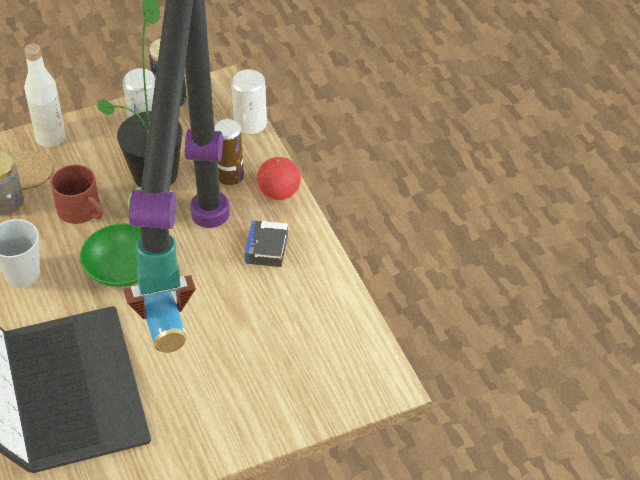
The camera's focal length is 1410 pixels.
What depth does the camera see the laptop at (68, 392) at?
A. 2.40 meters
B. 1.26 meters
A.

Measured from the camera, is the mug at (76, 194) farther than the surface at (420, 19)?
A. No
B. Yes
A.

Give me the depth of the can at (249, 101).
A. 11.31 meters
B. 2.76 meters
C. 5.58 meters
B.

How far back from the lens is the surface at (97, 235)?
A. 0.56 meters
B. 1.21 meters
C. 0.26 meters
D. 2.60 meters
D.

camera to the surface at (98, 312) distance pls
A. 2.52 meters
B. 7.07 meters
C. 4.22 meters
A.

How far does the camera sit from the coaster at (32, 168)?
A. 0.59 meters
B. 0.99 meters
C. 1.65 meters
D. 2.77 meters
D.

From where this photo was taken, how far away is the surface at (95, 362)?
A. 2.45 meters
B. 3.65 meters
A.

For this image, is the surface at (452, 411) less than 7.7 meters away from the camera?
A. Yes
B. No
A.

